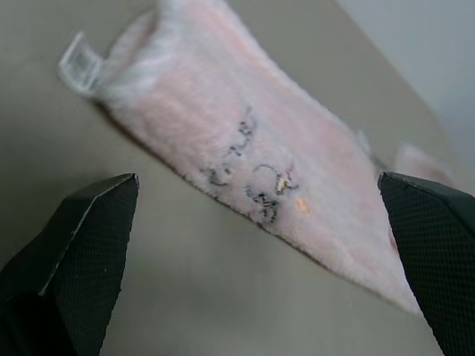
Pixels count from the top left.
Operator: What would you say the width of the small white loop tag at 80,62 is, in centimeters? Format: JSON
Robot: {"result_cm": 1.3}
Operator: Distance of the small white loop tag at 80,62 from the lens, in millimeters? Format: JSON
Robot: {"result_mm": 119}
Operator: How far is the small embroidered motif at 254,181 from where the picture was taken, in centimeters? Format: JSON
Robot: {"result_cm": 14.6}
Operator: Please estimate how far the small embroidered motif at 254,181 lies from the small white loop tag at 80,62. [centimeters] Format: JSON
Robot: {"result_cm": 7.9}
